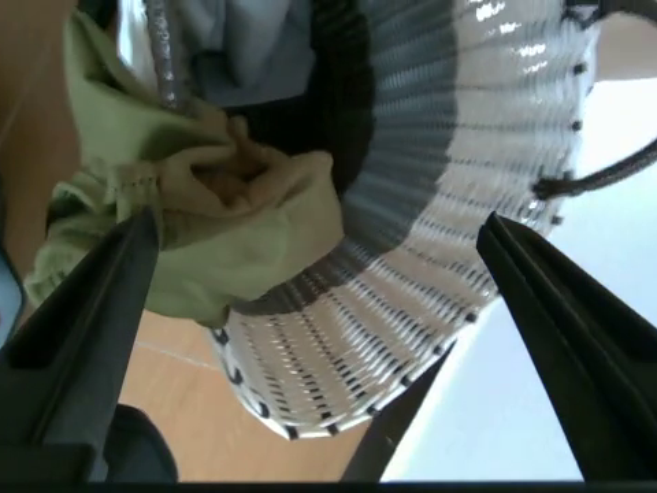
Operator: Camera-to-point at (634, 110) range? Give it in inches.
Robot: 31.6
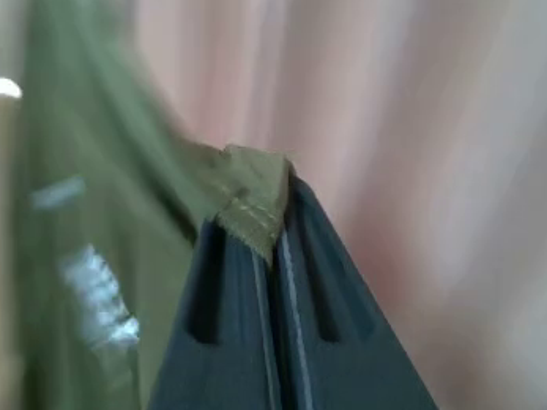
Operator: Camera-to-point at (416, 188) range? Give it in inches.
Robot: 29.7
